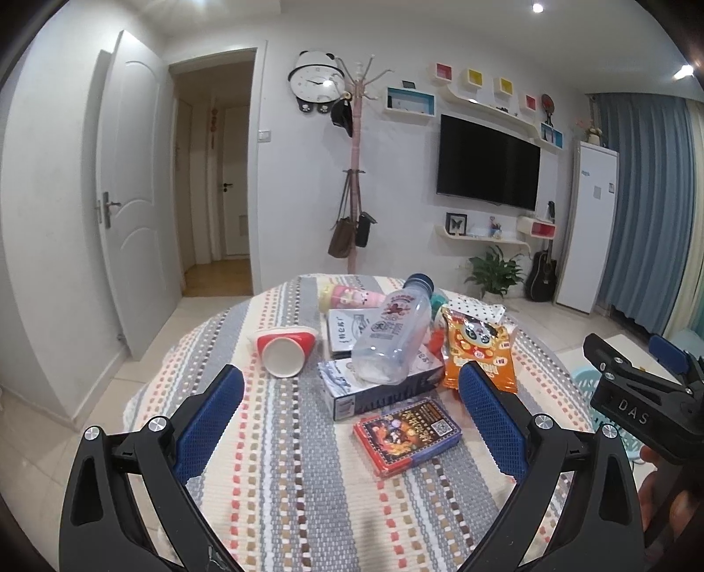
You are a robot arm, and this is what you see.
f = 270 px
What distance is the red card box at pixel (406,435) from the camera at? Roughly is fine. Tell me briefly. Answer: The camera is 0.2 metres from the red card box at pixel (406,435).
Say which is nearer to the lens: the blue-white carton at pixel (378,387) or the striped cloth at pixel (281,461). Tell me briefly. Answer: Going with the striped cloth.
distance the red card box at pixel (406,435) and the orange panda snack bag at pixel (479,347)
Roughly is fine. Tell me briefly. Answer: About 0.1 metres.
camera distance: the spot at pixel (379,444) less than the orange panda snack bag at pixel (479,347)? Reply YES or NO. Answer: YES
